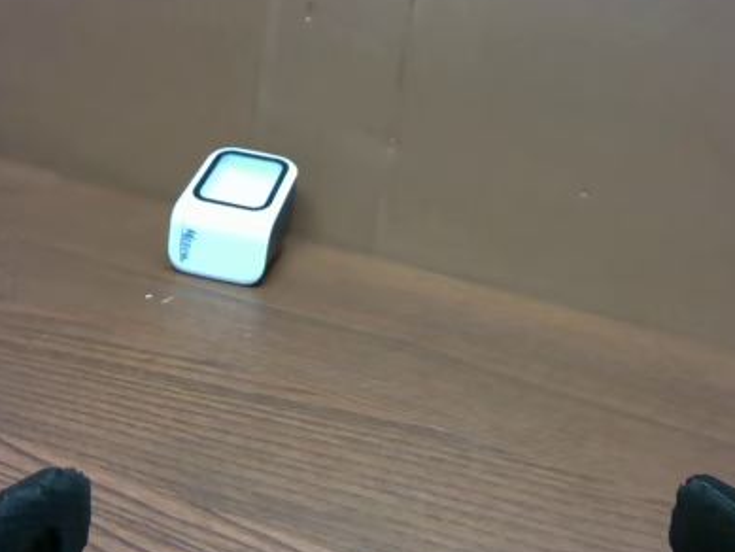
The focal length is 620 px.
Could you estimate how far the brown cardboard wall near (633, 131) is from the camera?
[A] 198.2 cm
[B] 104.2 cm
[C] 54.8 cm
[C] 54.8 cm
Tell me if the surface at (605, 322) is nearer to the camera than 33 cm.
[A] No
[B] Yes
[A] No
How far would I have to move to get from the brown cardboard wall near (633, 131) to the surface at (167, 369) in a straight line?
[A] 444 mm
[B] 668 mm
[A] 444 mm
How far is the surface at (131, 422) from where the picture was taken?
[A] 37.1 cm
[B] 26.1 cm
[A] 37.1 cm
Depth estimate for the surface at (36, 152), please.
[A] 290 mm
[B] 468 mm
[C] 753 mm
[C] 753 mm
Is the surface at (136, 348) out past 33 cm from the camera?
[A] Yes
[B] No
[A] Yes
